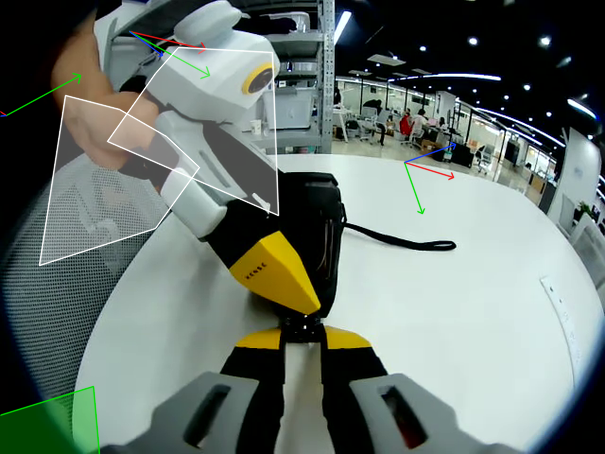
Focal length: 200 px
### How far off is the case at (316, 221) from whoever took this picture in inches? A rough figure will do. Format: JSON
{"answer_in": 4}

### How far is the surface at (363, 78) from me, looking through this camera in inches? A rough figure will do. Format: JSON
{"answer_in": 179}

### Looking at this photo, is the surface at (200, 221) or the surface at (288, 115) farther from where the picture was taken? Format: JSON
{"answer": "surface at (288, 115)"}

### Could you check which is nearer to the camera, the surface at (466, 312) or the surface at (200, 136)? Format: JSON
{"answer": "surface at (200, 136)"}

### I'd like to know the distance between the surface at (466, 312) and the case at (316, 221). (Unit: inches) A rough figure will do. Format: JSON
{"answer_in": 6}

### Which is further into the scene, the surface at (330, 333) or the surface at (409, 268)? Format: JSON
{"answer": "surface at (409, 268)"}

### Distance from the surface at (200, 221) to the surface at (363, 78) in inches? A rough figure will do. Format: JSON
{"answer_in": 267}

